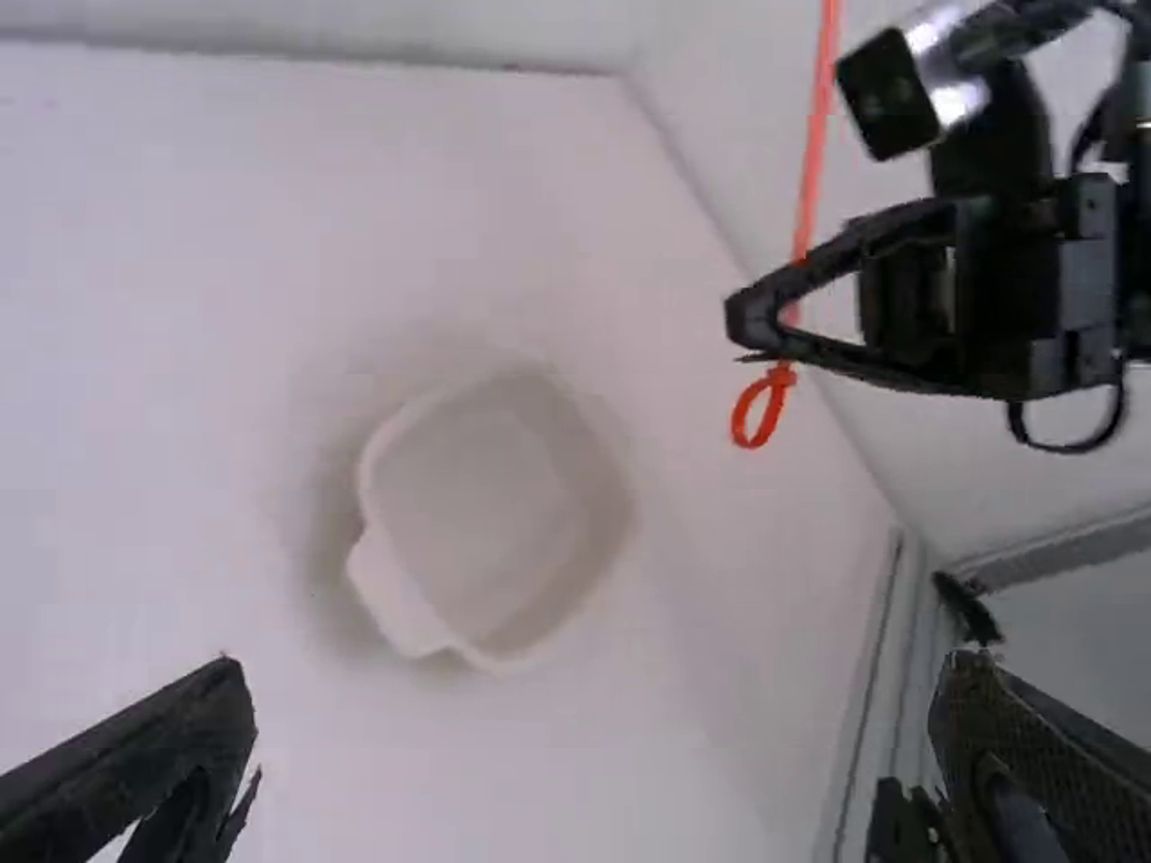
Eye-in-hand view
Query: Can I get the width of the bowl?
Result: It's about 14.3cm across.
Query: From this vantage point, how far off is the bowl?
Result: About 41.9cm from the camera.
